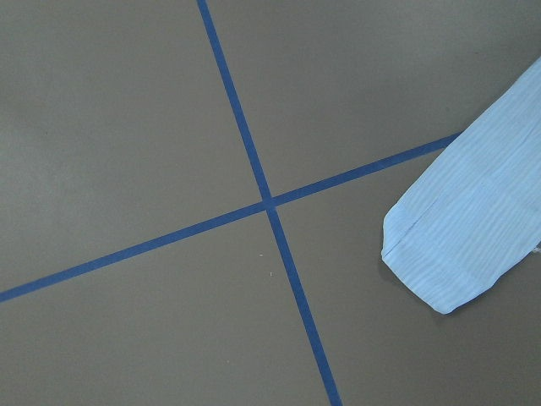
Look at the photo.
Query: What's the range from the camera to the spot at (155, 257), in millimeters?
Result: 402 mm
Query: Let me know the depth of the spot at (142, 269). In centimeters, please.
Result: 40.1 cm
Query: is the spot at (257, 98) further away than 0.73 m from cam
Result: no
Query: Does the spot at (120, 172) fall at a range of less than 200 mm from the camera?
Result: no
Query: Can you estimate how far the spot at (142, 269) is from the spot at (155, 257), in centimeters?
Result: 1.7 cm
